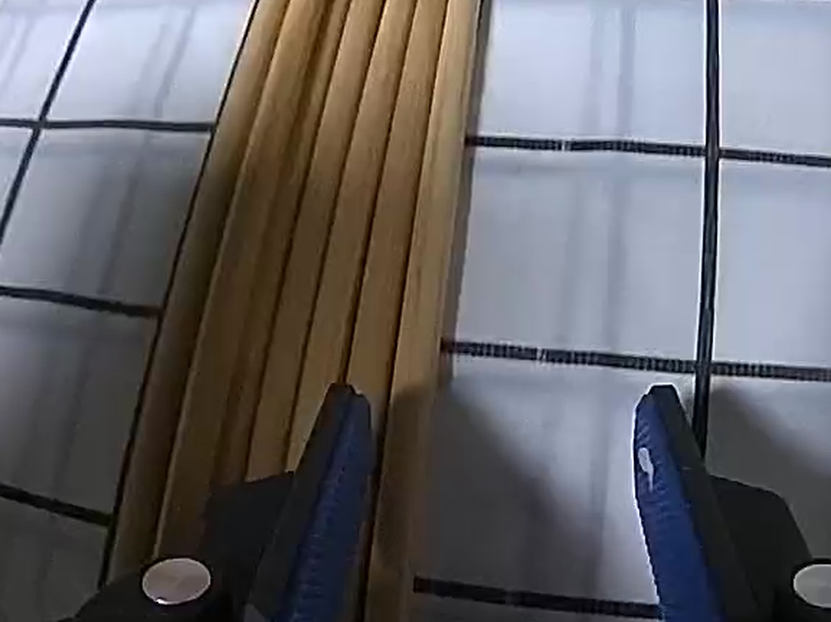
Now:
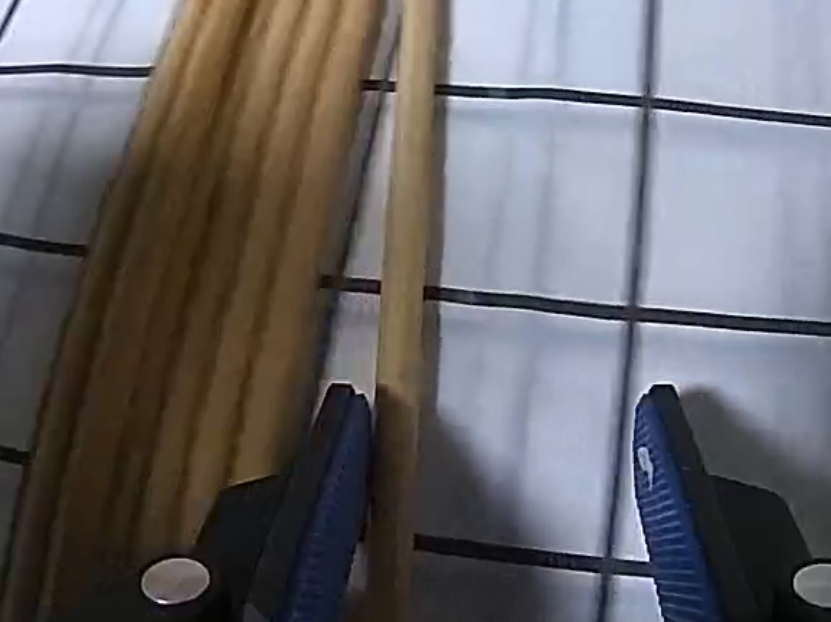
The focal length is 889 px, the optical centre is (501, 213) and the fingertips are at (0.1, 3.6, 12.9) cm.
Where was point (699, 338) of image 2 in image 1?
[767, 390]
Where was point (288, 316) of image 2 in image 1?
[369, 370]
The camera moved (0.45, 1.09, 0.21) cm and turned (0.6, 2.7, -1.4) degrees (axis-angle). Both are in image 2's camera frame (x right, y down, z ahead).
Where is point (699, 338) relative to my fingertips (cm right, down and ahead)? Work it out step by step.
Same point in image 1: (767, 390)
Lens distortion: too large to triangulate
Estimated depth ≈ 13.1 cm
Right of the camera = (x - centre x) * depth / focal length = (699 - 501) * 13.1 / 889 = 2.9 cm
Down from the camera = (y - centre y) * depth / focal length = (338 - 213) * 13.1 / 889 = 1.8 cm
Offset = (right, down, depth) - fingertips = (2.9, 1.8, 13.1) - (0.1, 3.6, 12.9) = (2.8, -1.8, 0.2) cm
Would the fingertips close on that exact spot? maybe
